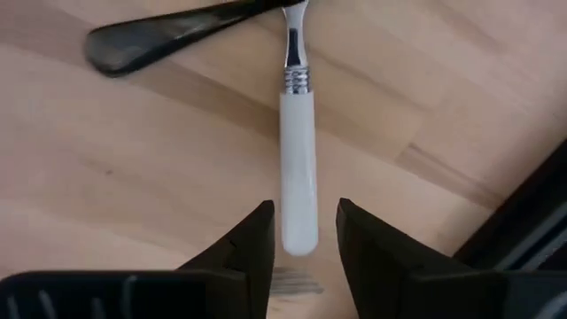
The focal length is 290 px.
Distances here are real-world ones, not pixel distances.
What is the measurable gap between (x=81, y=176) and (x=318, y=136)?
0.11m

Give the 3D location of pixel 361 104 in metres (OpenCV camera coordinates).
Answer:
(0.033, -0.024, 0.120)

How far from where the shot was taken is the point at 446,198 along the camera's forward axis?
14.3 centimetres

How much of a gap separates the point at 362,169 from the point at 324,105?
36 millimetres

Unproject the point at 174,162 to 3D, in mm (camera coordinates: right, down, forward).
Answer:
(-48, 1, 128)

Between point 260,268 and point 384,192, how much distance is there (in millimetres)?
88

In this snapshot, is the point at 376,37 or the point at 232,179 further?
the point at 232,179

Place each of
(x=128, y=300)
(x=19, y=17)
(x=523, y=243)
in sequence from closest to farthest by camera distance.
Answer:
(x=128, y=300), (x=19, y=17), (x=523, y=243)

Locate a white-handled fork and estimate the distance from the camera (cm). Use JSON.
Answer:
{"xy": [299, 168], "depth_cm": 12.4}

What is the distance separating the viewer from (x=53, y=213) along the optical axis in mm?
138

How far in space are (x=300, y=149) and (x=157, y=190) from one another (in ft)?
0.23

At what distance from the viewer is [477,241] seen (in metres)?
0.15

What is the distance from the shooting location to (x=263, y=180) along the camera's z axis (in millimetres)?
134

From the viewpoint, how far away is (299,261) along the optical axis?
0.514 feet

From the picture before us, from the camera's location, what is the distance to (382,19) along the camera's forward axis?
0.11 metres

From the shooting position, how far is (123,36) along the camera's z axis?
10.5 centimetres

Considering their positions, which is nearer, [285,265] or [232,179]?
[232,179]

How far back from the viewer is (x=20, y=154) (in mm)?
124

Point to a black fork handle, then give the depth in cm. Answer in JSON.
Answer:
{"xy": [178, 35], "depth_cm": 10.5}
